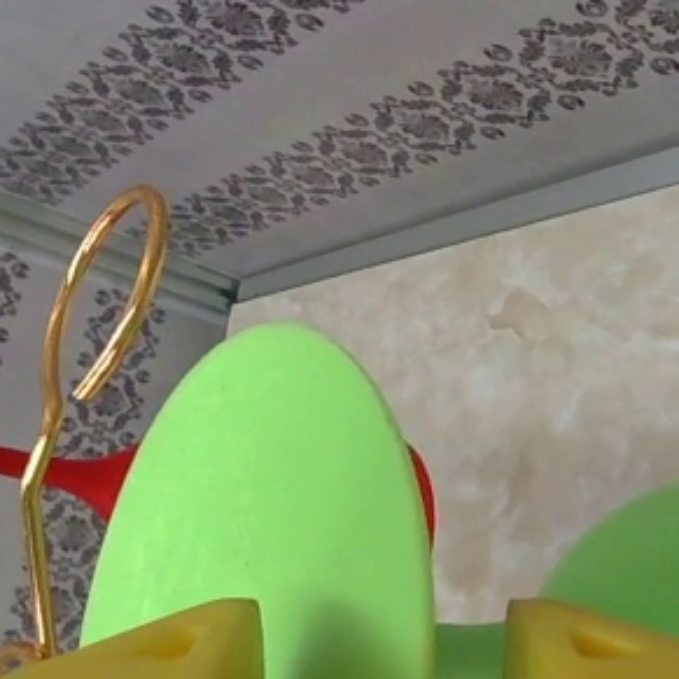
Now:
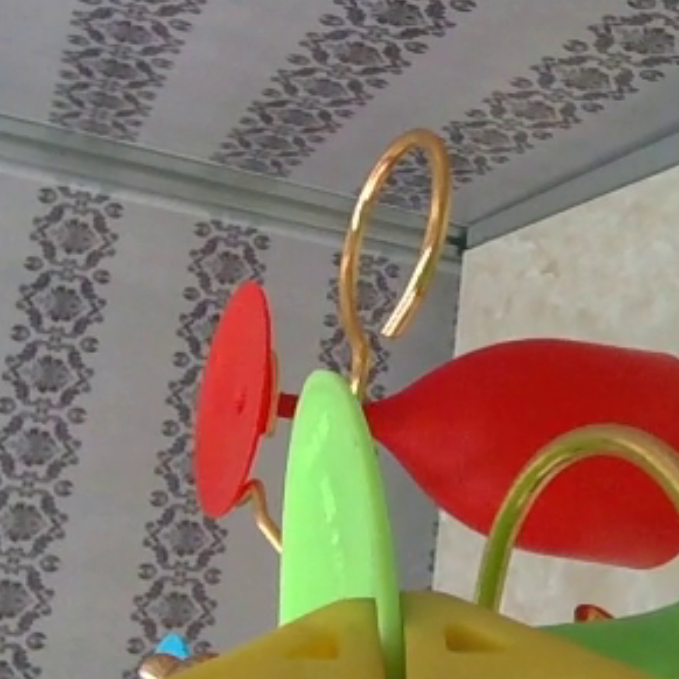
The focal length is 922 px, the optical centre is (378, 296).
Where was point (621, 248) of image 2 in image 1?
[382, 321]
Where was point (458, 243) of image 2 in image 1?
[228, 296]
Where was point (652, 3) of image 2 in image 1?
[430, 92]
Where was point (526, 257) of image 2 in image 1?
[291, 318]
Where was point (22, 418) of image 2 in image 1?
out of view
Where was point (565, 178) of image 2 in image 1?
[339, 245]
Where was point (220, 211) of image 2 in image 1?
out of view
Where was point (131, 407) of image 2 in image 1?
out of view
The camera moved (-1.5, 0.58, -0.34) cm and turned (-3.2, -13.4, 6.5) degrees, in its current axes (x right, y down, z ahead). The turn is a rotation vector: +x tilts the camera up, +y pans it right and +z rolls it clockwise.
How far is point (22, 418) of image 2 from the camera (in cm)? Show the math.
In image 1: out of view, so can't triangulate
Depth ≈ 74.5 cm
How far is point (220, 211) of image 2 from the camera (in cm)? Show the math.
In image 1: out of view, so can't triangulate
Depth ≈ 83.2 cm
